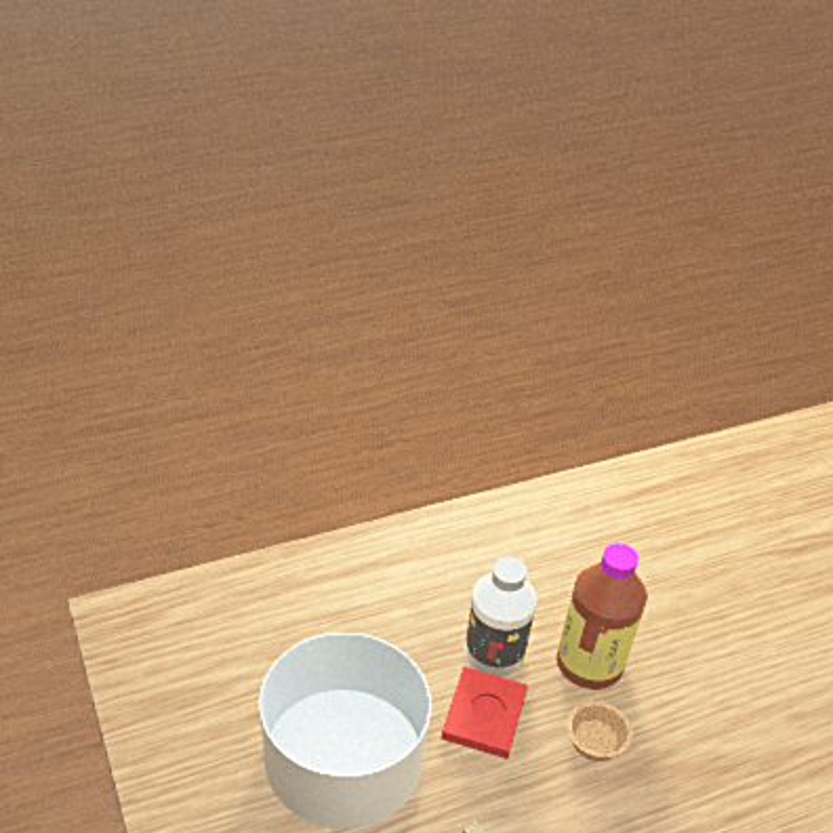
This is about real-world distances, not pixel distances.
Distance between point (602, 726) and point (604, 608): 0.118 metres
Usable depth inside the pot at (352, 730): 0.084 metres
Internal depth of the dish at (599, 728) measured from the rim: 0.015 metres
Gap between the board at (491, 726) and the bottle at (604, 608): 0.042 metres
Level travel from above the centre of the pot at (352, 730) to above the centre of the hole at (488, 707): 0.139 metres
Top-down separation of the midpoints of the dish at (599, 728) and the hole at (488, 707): 0.099 metres
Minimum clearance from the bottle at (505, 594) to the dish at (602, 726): 0.070 metres
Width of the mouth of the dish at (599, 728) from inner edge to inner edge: 0.049 metres
